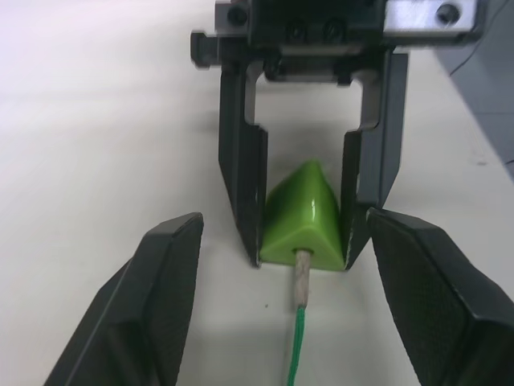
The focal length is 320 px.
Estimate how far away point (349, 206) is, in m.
0.103
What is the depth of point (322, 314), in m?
0.103
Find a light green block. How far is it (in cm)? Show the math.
Location: (300, 212)
Edge pixels: (303, 248), (313, 160)
Span in the image = sqrt((313 - 303)**2 + (248 - 160)**2) = 89 px
Physical span ~ 3.0 cm
Depth = focal length * physical span / span in the image = 320 * 3.0 / 89 = 10.8 cm
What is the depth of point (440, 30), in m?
0.087
